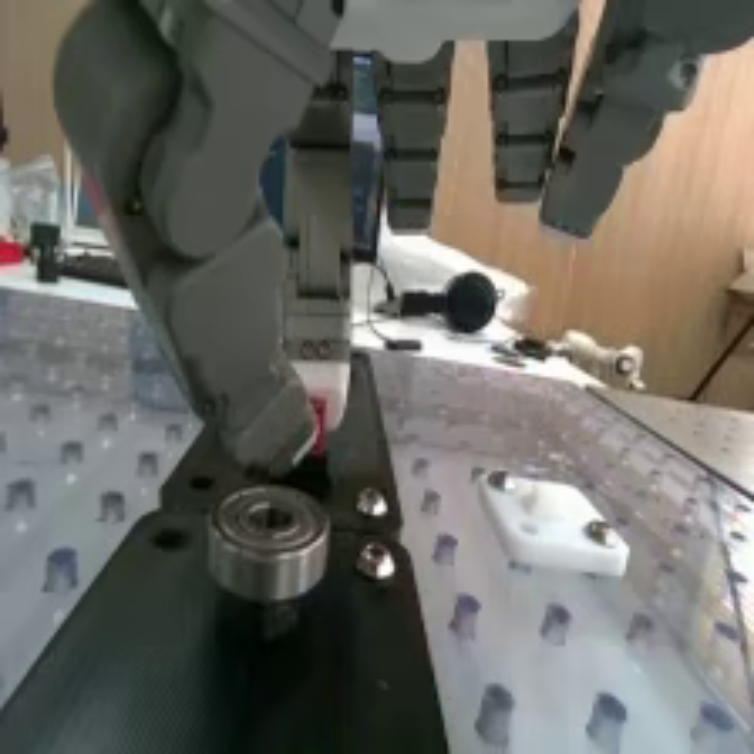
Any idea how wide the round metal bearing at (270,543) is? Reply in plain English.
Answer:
0.9 in
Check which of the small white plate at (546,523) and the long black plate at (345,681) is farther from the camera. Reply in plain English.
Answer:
The small white plate, by depth.
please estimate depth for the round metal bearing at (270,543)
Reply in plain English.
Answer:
Roughly 3.4 in.
